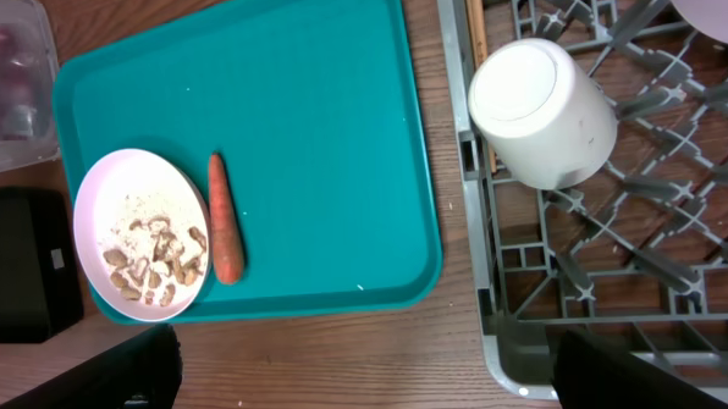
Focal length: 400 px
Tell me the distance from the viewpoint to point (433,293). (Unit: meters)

0.352 m

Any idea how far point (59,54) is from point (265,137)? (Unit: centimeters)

29.5 cm

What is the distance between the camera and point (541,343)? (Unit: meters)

0.277 m

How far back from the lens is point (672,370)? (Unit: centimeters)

22.9 cm

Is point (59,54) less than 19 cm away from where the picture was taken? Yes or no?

no

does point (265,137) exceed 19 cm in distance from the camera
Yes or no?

yes

